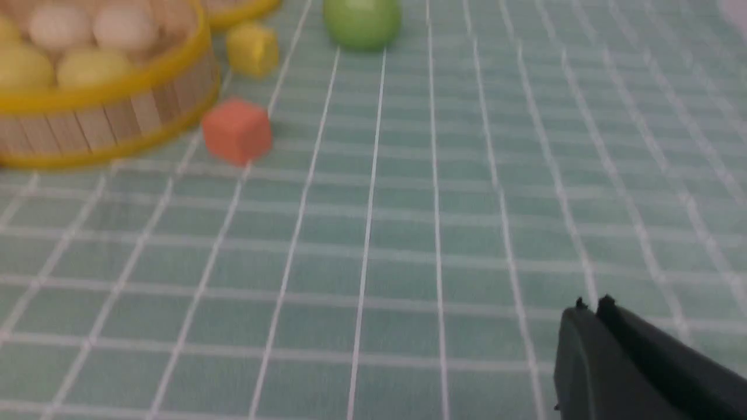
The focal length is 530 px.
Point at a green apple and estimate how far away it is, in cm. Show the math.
Position in the image: (362, 21)
Endpoints: (325, 25), (400, 25)
Apparent size = 400 - 325 = 75 px
True size ≈ 7.7 cm
Distance = focal length · true size / apparent size = 530 · 7.7 / 75 = 54.4 cm
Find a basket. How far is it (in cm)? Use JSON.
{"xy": [73, 127], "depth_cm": 38.4}
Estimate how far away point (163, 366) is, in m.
0.29
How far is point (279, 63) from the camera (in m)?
0.55
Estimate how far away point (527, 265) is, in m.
0.33
